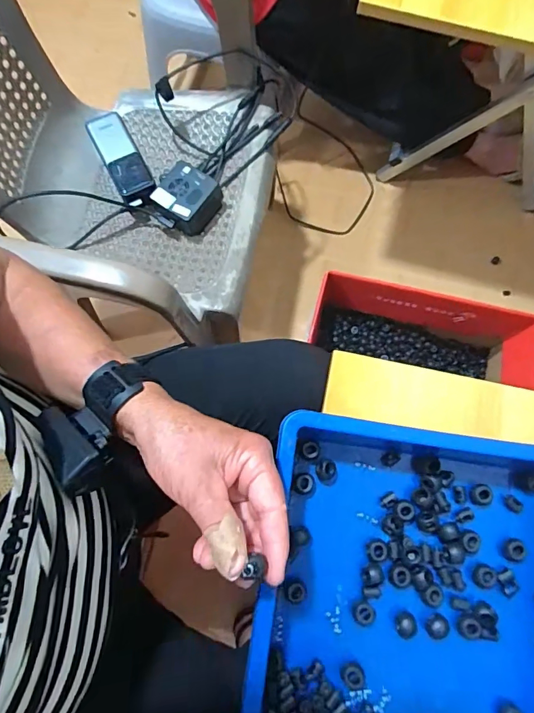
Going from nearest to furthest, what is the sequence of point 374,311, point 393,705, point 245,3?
point 393,705, point 245,3, point 374,311

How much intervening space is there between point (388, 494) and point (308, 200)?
80.3 cm

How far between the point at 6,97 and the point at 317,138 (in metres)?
0.672

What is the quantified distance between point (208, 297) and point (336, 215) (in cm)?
51.2

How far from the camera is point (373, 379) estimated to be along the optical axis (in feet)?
1.319

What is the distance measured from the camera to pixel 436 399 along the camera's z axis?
0.398 metres

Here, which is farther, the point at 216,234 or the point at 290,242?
the point at 290,242

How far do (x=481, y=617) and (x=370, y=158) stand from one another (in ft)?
3.301

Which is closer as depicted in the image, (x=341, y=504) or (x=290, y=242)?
(x=341, y=504)

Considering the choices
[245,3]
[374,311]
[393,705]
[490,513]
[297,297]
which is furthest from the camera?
[297,297]

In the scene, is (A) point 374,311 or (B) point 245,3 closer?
(B) point 245,3

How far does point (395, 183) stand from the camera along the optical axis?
1.031m

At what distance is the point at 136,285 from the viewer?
1.449ft

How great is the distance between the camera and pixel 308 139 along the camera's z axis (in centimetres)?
102.8

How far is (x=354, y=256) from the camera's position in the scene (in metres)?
0.972

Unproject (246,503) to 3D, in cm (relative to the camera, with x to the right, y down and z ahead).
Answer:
(-1.4, 10.2, 30.2)

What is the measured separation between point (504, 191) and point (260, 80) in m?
0.652

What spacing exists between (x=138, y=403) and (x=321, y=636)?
0.234m

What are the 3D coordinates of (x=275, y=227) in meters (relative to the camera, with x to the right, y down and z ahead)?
(0.019, -0.281, 0.957)

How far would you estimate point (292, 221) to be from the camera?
975 mm

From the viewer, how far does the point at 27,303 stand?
0.333 metres

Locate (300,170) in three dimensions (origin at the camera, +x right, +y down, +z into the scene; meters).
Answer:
(0.078, -0.439, 1.031)

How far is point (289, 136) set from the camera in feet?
3.341
